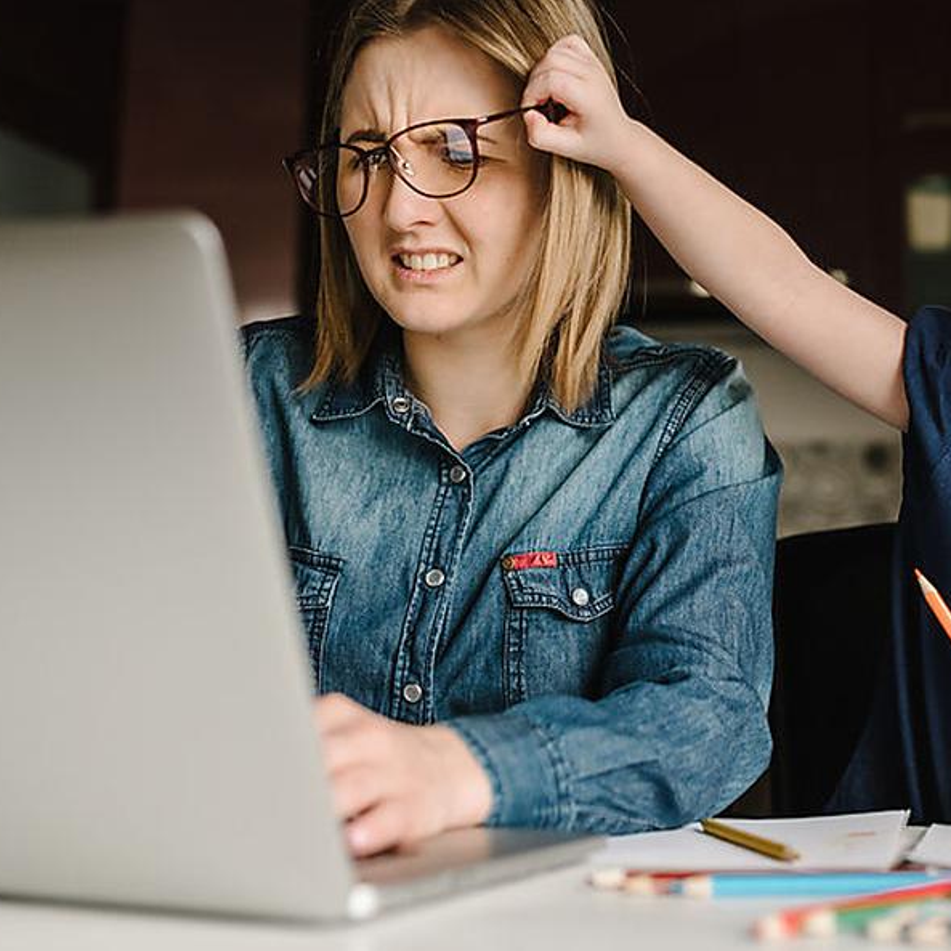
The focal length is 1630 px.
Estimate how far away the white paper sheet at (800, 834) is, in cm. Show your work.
Edge pixels: (605, 840), (912, 840)
Actual size across the line of sight ≈ 13.4 cm
Size in the image = 912 - 605 = 307 px
Distance from the camera = focal length * actual size / size in the image = 1630 * 13.4 / 307 = 71.1 cm
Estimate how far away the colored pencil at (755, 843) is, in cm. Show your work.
Edge pixels: (700, 823), (798, 858)
Actual size across the line of sight ≈ 4.6 cm
Size in the image = sqrt((798 - 700)^2 + (858 - 823)^2) = 104 px
Distance from the camera = focal length * actual size / size in the image = 1630 * 4.6 / 104 = 72.1 cm
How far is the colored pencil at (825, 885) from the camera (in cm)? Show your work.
Edge pixels: (682, 883), (944, 881)
Actual size across the line of sight ≈ 9.2 cm
Size in the image = sqrt((944 - 682)^2 + (883 - 881)^2) = 262 px
Distance from the camera = focal length * actual size / size in the image = 1630 * 9.2 / 262 = 57.2 cm
